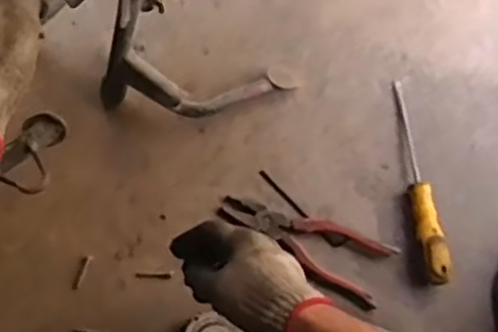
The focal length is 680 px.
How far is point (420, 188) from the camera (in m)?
0.751
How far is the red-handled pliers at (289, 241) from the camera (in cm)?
75.3
